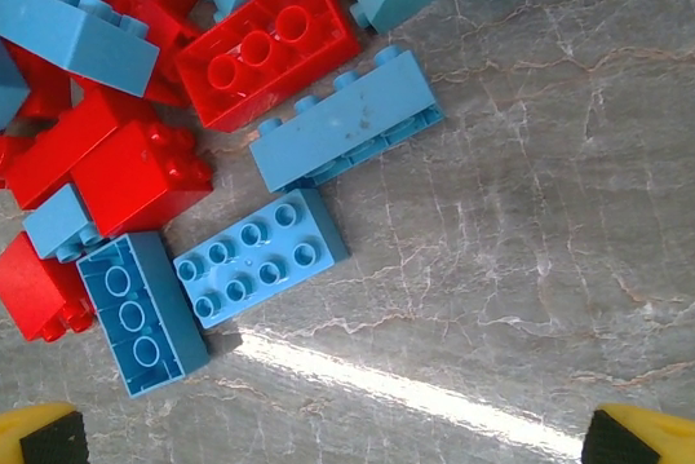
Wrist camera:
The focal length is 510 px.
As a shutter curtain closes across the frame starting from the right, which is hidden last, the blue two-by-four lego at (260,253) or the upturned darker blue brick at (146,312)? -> the upturned darker blue brick
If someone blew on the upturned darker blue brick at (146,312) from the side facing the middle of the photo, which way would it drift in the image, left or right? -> left
